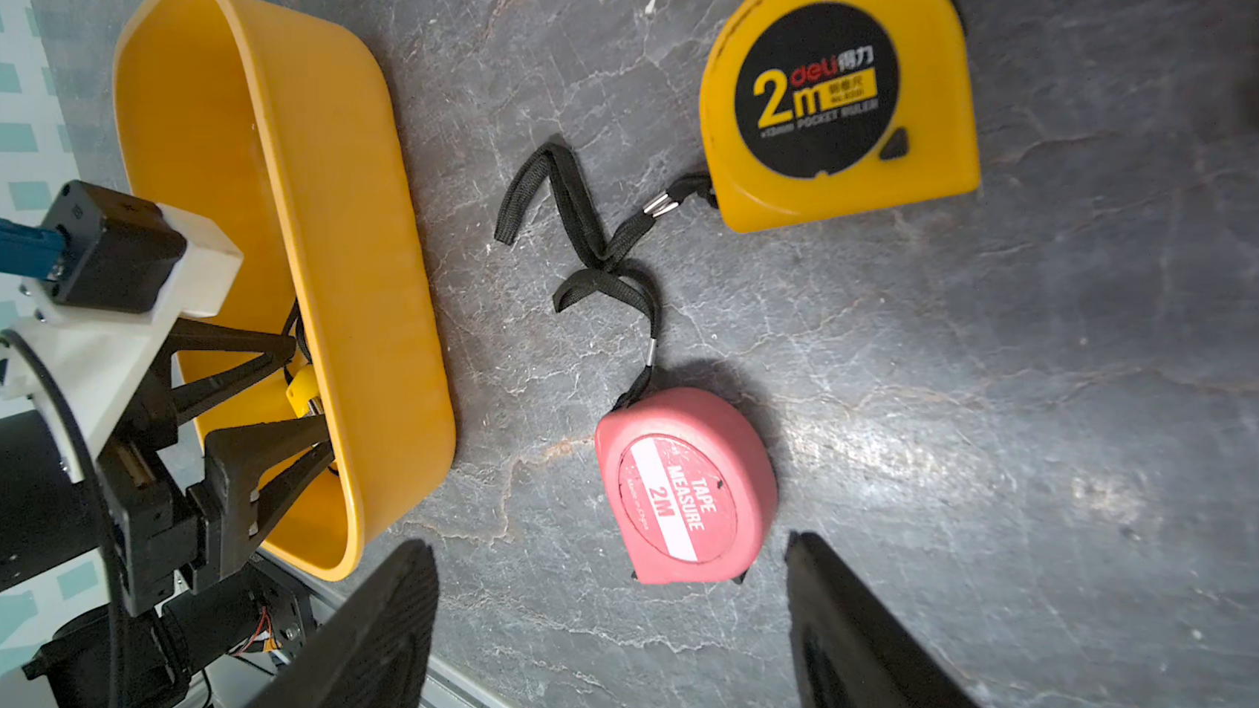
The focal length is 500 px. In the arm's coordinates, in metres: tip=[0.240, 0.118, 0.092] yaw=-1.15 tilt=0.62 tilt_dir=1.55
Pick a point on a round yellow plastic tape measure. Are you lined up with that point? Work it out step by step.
Round yellow plastic tape measure: at (836, 91)
Where the gripper would land if it went straight down: (743, 419)
Gap right in the image ≈ 0.023 m
Gap up in the image ≈ 0.088 m
Image right, in the arm's axes = (cos(yaw), sin(yaw)) = (cos(-1.15), sin(-1.15)) = (0.408, -0.913)
Image up, in the arm's axes = (-sin(yaw), cos(yaw)) = (0.913, 0.408)
Move = gap right · image right + gap up · image up = 0.023 · (0.408, -0.913) + 0.088 · (0.913, 0.408) = (0.090, 0.015) m
Target = tip + move = (0.240, 0.118) + (0.090, 0.015) = (0.330, 0.133) m
Length of the move = √(0.090² + 0.015²) = 0.091 m
Lined up (within 0.02 m)? 0.091 ≥ 0.02, so no
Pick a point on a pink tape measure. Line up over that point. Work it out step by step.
Pink tape measure: at (688, 478)
Where the gripper would land if it went straight down: (743, 419)
Gap right in the image ≈ -0.014 m
Gap up in the image ≈ -0.018 m
Image right, in the arm's axes = (cos(yaw), sin(yaw)) = (cos(-1.15), sin(-1.15)) = (0.408, -0.913)
Image up, in the arm's axes = (-sin(yaw), cos(yaw)) = (0.913, 0.408)
Move = gap right · image right + gap up · image up = -0.014 · (0.408, -0.913) + (-0.018) · (0.913, 0.408) = (-0.022, 0.005) m
Target = tip + move = (0.240, 0.118) + (-0.022, 0.005) = (0.218, 0.123) m
Length of the move = √((-0.022)² + 0.005²) = 0.023 m
Lined up before moving (within 0.02 m)? 0.023 ≥ 0.02, so no
